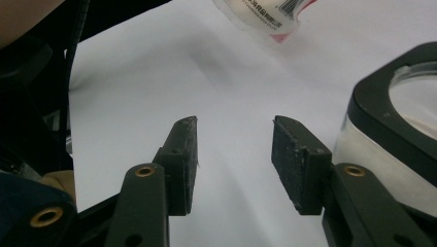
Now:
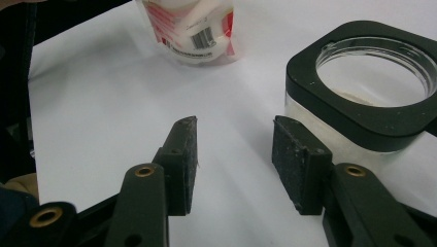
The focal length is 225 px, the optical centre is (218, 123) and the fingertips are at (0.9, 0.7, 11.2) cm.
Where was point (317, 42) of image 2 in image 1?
[389, 65]
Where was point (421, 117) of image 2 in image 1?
out of view
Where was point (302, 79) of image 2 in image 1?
[373, 109]
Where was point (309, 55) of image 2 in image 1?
[380, 80]
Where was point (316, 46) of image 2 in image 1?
[388, 70]
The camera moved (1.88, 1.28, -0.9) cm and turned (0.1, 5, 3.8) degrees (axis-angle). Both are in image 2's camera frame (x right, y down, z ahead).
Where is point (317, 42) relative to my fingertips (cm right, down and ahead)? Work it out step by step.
Match in image 1: (389, 65)
Lens distortion: small
With the camera's turn undone = (389, 65) rotated by (-0.1, -5, -3.8) degrees = (356, 59)
Parallax in x = 356 - 317 = 39 px
Pixels from centre = 356 - 218 = 138 px
Depth = (focal length × move right - pixels from centre × move ahead) / parallax = (225 × 1.88 - 138 × (-0.9)) / 39 = (423 - (-124.2)) / 39 = 547.2 / 39 = 14.0 cm
Right of the camera ≈ 6.3 cm
Down from the camera ≈ -5.1 cm
From the fingertips = (right, down, depth) - fingertips = (6.3, -5.1, 14.0) - (0.9, 0.7, 11.2) = (5.4, -5.8, 2.8) cm
Would closing now pinch that exact spot? no
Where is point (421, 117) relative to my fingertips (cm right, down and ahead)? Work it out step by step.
Match in image 1: out of view, so can't triangulate
Estimated depth ≈ 9.7 cm
Right of the camera ≈ 8.9 cm
Down from the camera ≈ -0.2 cm
From the fingertips = (right, down, depth) - fingertips = (8.9, -0.2, 9.7) - (0.9, 0.7, 11.2) = (8.0, -0.9, -1.5) cm
Would closing now pinch that exact spot? no
